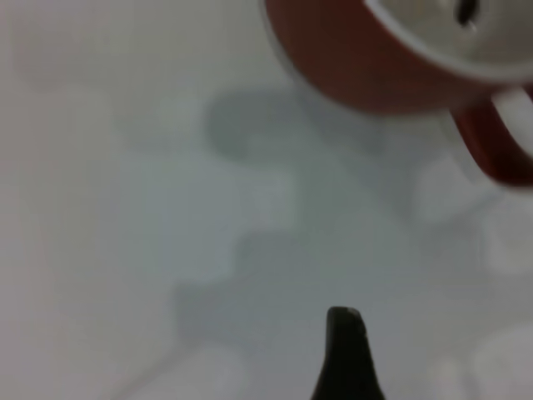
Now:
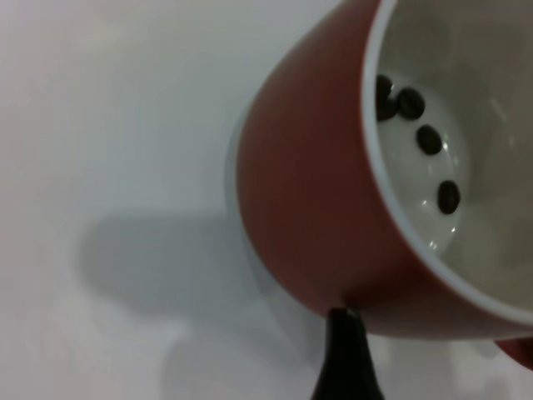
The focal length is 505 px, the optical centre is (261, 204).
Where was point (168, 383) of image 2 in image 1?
out of view
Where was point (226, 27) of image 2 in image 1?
out of view
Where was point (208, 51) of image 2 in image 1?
out of view
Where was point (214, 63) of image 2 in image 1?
out of view
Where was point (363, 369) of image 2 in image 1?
on the gripper
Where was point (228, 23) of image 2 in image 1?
out of view
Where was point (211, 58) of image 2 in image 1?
out of view
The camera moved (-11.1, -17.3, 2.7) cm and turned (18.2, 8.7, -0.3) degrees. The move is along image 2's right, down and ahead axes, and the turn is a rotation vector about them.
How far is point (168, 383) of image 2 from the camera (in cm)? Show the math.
Match in image 1: out of view, so can't triangulate
Depth by eye ≈ 16.6 cm
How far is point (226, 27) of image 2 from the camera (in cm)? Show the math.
Match in image 1: out of view, so can't triangulate
Depth by eye ≈ 19.6 cm
